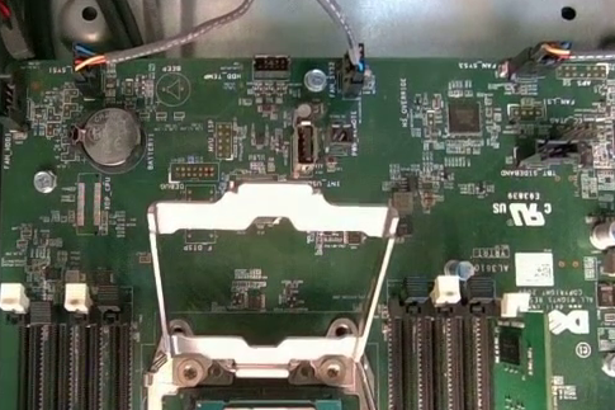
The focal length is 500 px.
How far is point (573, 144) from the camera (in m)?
0.163
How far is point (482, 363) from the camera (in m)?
0.163
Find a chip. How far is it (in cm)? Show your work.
Location: (463, 111)
Edge pixels: (464, 99), (464, 133)
Size in the image = 133 - 99 = 34 px
Physical size ≈ 1.2 cm
Distance from the camera = focal length × physical size / size in the image = 500 × 1.2 / 34 = 17.6 cm
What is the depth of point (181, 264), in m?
0.172
